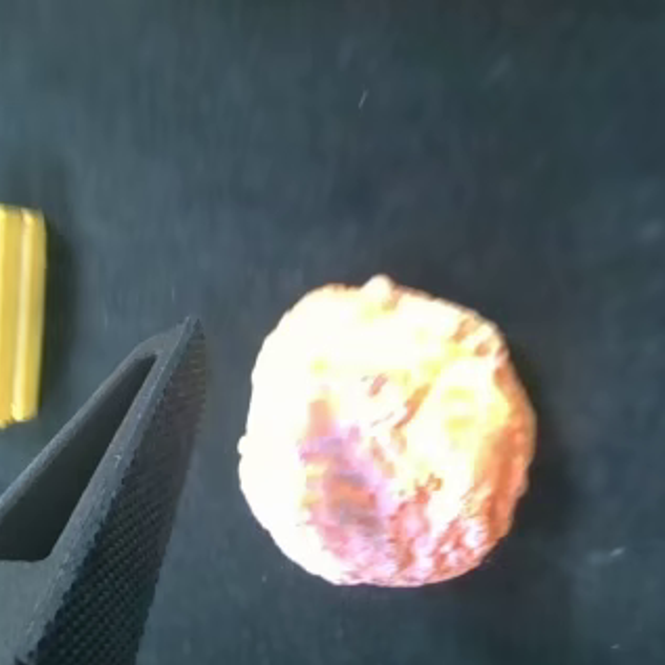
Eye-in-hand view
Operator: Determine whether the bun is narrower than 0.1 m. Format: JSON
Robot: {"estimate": true}
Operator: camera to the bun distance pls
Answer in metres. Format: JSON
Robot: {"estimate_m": 0.149}
